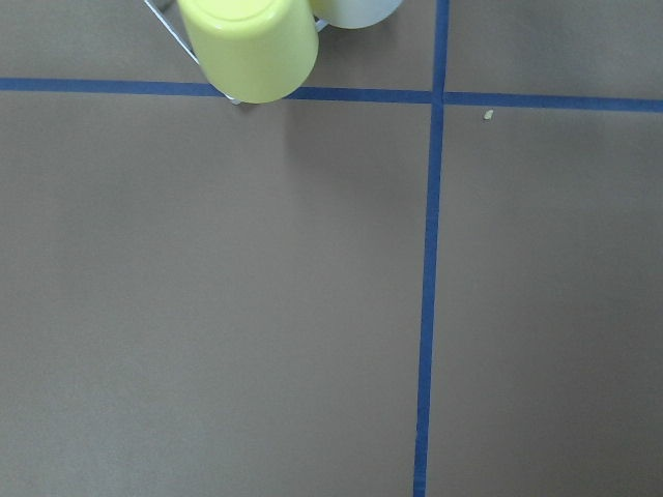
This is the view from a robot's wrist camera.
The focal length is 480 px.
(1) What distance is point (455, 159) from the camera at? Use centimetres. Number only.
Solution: 37.2
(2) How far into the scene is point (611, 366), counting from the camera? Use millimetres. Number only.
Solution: 376
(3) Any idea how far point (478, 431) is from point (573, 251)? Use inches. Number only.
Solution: 6.3
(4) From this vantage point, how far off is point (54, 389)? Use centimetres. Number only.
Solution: 38.5
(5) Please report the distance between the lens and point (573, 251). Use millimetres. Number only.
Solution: 373
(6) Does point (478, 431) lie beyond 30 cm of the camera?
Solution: yes
